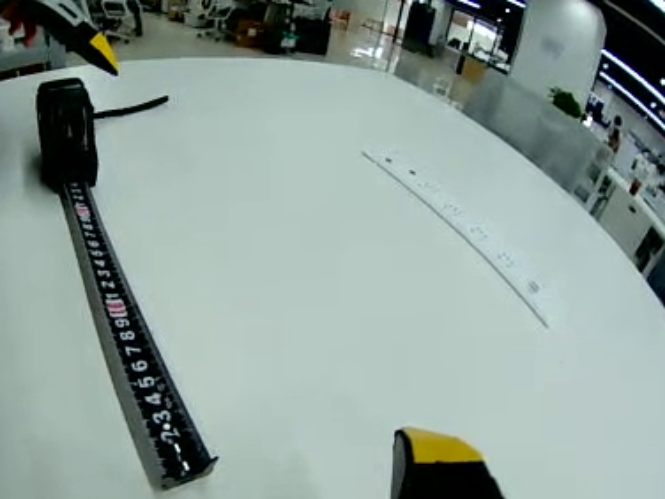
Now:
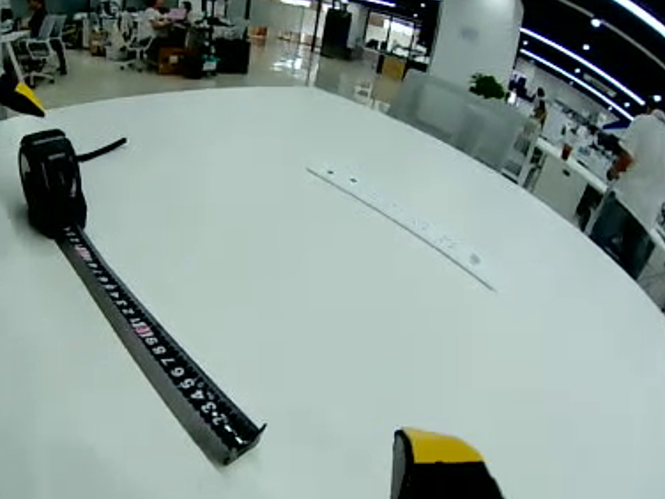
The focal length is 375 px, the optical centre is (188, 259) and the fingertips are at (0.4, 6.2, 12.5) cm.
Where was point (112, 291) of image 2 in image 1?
[98, 258]
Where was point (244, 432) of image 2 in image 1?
[194, 457]
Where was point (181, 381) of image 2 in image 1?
[140, 378]
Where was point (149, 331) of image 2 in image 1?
[123, 311]
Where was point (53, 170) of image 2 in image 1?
[63, 121]
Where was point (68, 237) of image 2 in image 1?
[71, 194]
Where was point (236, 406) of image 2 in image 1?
[192, 423]
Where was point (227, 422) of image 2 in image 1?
[178, 440]
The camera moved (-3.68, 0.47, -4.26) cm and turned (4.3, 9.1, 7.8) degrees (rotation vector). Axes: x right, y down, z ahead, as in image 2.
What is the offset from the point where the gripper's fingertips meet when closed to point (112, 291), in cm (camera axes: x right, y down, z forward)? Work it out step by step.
Match in image 1: (98, 258)
Lens distortion: small
With the camera's turn undone = (98, 258) rotated by (-4.3, -9.1, -7.8) degrees = (34, 304)
Disparity in x = 34 - 112 = -78 px
Pixels from centre = 34 - 188 = -154 px
Depth = (focal length × move right - pixels from centre × move ahead) / disparity = (375 × (-3.68) - (-154) × (-4.26)) / (-78) = (-1380 - 656.04) / (-78) = -2036.04 / (-78) = 26.1 cm
Right of the camera = (x - centre x) × depth / focal length = (112 - 188) × 26.1 / 375 = -5.3 cm
Down from the camera = (y - centre y) × depth / focal length = (291 - 259) × 26.1 / 375 = 2.2 cm
Offset = (right, down, depth) - fingertips = (-5.3, 2.2, 26.1) - (0.4, 6.2, 12.5) = (-5.7, -4.0, 13.6) cm
Between the fingers? no
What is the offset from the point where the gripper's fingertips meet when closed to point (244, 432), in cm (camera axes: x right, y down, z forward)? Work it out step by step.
Match in image 1: (194, 457)
Lens distortion: large, but it has little effect on this depth
With the camera's turn undone = (194, 457) rotated by (-4.3, -9.1, -7.8) degrees = (163, 497)
Disparity in x = 163 - 244 = -81 px
Pixels from centre = 163 - 188 = -25 px
Depth = (focal length × move right - pixels from centre × move ahead) / disparity = (375 × (-3.68) - (-25) × (-4.26)) / (-81) = (-1380 - 106.5) / (-81) = -1486.5 / (-81) = 18.4 cm
Right of the camera ≈ 3.0 cm
Down from the camera ≈ 9.2 cm
Offset = (right, down, depth) - fingertips = (3.0, 9.2, 18.4) - (0.4, 6.2, 12.5) = (2.6, 3.0, 5.9) cm
Between the fingers? no
